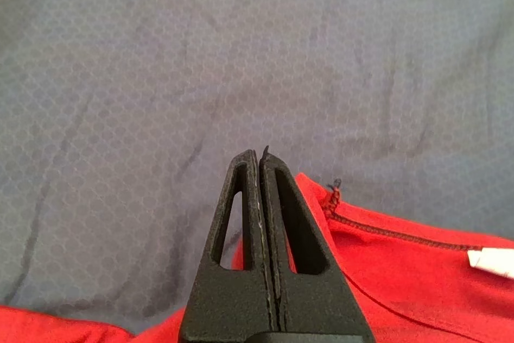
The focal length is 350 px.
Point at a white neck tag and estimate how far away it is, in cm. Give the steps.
Pixel: (499, 263)
Endpoints: (497, 275), (503, 248)
Size in the image = sqrt((503 - 497)**2 + (275 - 248)**2) = 28 px
Real size ~ 1.3 cm
Distance = focal length * real size / size in the image = 350 * 1.3 / 28 = 16.2 cm
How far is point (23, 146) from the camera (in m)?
0.176
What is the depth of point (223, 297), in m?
0.079
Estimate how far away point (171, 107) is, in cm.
19.5
